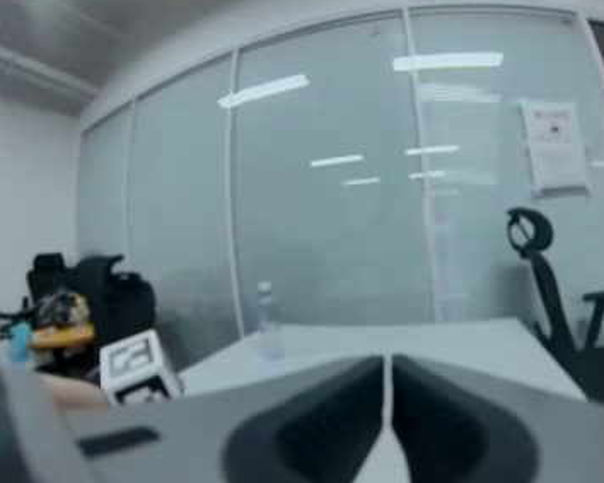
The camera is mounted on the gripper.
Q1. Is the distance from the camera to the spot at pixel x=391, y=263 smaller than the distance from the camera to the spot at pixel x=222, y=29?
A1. yes

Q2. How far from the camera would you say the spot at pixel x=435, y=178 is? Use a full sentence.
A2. The camera is separated from the spot at pixel x=435, y=178 by 1.04 m.

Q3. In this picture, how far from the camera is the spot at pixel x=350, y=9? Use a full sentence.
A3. In camera coordinates, the spot at pixel x=350, y=9 has a depth of 1.21 m.

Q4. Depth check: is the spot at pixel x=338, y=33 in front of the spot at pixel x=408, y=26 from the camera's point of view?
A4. no

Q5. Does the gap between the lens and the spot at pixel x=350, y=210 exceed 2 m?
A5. no

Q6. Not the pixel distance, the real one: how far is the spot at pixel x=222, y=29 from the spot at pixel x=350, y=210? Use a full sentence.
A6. Between the spot at pixel x=222, y=29 and the spot at pixel x=350, y=210, the distance is 1.68 m.

